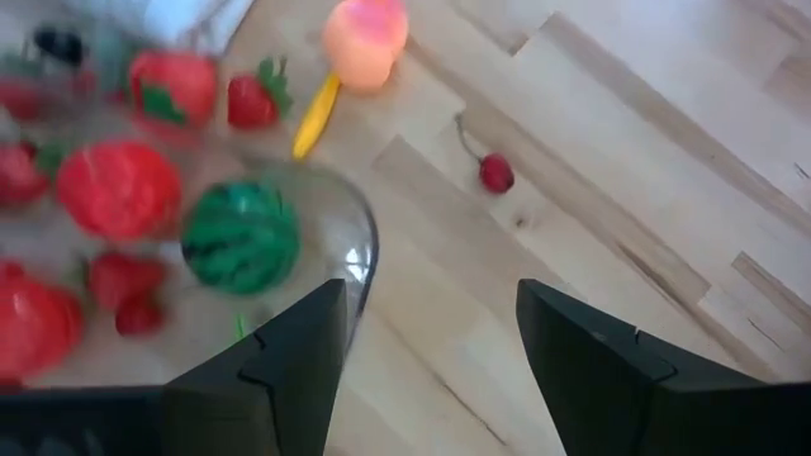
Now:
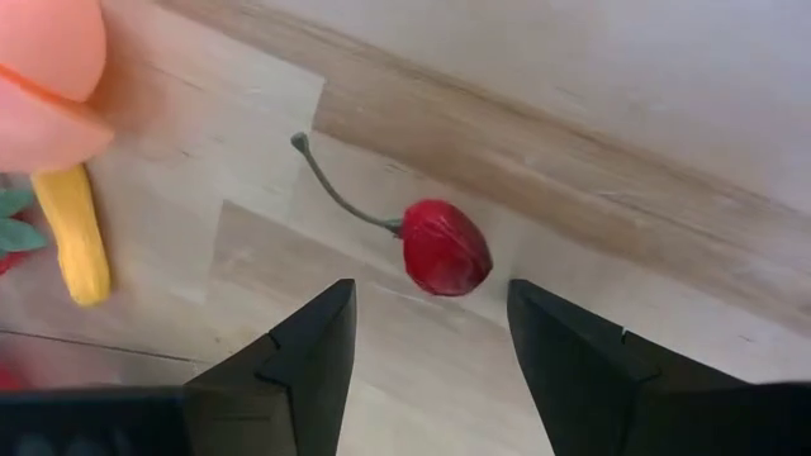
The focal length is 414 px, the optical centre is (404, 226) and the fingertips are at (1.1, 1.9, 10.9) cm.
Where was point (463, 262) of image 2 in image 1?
[506, 180]
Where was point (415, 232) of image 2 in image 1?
[489, 163]
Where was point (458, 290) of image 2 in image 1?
[503, 184]
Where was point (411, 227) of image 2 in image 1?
[488, 161]
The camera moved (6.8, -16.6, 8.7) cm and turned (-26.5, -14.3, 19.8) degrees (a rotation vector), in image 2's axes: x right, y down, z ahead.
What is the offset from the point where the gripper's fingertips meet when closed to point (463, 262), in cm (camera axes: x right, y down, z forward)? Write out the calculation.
Match in image 1: (506, 180)
Lens distortion: small
Corrected for the turn = (506, 180) rotated by (26.5, 14.3, -19.8) degrees = (592, -125)
Parallax in y = -125 - 262 = -387 px
Pixels from centre = -125 - 226 = -351 px
Depth = (focal length * move down - pixels from centre * move ahead) / parallax = (414 * (-16.6) - (-351) * 8.7) / (-387) = (-6872.4 - (-3053.7)) / (-387) = -3818.7 / (-387) = 9.9 cm
Right of the camera = (x - centre x) * depth / focal length = (463 - 404) * 9.9 / 414 = 1.4 cm
Down from the camera = (y - centre y) * depth / focal length = (262 - 226) * 9.9 / 414 = 0.9 cm
Offset = (right, down, depth) - fingertips = (1.4, 0.9, 9.9) - (1.1, 1.9, 10.9) = (0.3, -1.0, -1.0) cm
Between the fingers? maybe
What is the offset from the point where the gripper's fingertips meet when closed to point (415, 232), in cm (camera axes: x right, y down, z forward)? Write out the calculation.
Match in image 1: (489, 163)
Lens distortion: small
Corrected for the turn = (489, 163) rotated by (26.5, 14.3, -19.8) degrees = (563, -140)
Parallax in y = -140 - 232 = -372 px
Pixels from centre = -140 - 226 = -366 px
Depth = (focal length * move down - pixels from centre * move ahead) / parallax = (414 * (-16.6) - (-366) * 8.7) / (-372) = (-6872.4 - (-3184.2)) / (-372) = -3688.2 / (-372) = 9.9 cm
Right of the camera = (x - centre x) * depth / focal length = (415 - 404) * 9.9 / 414 = 0.3 cm
Down from the camera = (y - centre y) * depth / focal length = (232 - 226) * 9.9 / 414 = 0.1 cm
Offset = (right, down, depth) - fingertips = (0.3, 0.1, 9.9) - (1.1, 1.9, 10.9) = (-0.8, -1.8, -1.0) cm
Between the fingers? no
